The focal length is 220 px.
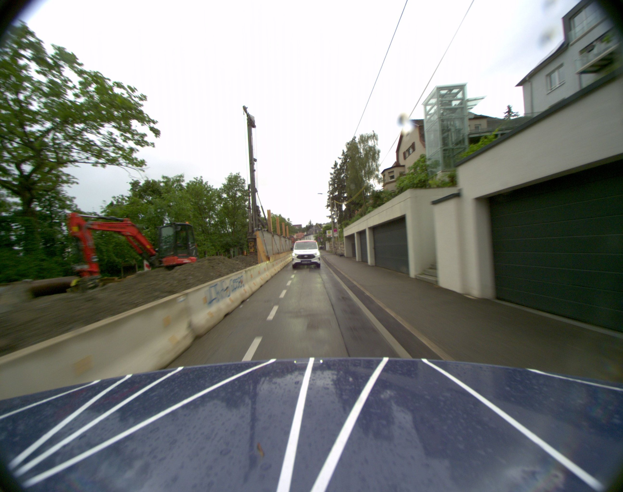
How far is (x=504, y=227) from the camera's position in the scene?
14.4 feet

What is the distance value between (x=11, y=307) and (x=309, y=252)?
39.5 ft

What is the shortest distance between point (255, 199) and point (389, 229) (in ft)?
90.2

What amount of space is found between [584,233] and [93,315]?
7.15 meters

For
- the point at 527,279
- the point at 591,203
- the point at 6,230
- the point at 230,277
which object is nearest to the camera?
the point at 591,203

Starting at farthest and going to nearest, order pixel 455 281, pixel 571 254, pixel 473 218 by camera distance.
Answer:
pixel 455 281 → pixel 473 218 → pixel 571 254

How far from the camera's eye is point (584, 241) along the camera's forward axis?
3133 mm

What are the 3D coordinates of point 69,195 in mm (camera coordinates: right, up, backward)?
(-15320, 3320, -13775)

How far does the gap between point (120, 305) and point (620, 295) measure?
7180mm

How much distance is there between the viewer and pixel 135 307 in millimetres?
3762

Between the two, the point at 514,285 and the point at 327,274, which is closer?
the point at 514,285

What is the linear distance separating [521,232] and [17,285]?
54.7ft

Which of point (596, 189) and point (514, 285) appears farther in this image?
point (514, 285)

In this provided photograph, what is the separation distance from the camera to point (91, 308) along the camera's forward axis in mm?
3287

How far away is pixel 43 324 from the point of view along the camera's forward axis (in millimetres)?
2832

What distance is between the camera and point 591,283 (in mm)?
3099

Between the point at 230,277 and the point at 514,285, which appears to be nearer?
the point at 514,285

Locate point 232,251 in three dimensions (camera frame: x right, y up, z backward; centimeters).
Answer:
(-1090, -46, -2953)

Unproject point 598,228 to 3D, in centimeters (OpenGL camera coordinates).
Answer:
(390, 27, -298)

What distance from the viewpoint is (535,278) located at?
151 inches

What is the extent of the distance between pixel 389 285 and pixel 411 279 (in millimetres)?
799

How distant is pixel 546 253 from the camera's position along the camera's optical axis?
11.9 ft

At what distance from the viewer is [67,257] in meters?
13.2
